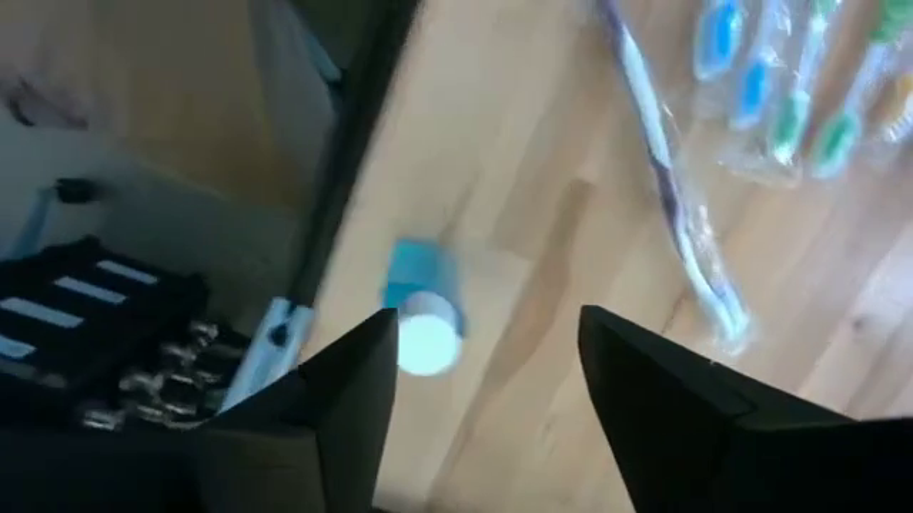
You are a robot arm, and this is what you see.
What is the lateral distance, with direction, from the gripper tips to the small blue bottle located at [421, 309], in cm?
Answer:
Around 2.1 centimeters left.
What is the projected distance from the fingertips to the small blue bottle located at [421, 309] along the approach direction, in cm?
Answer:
Roughly 3.8 centimeters ahead of the tips.
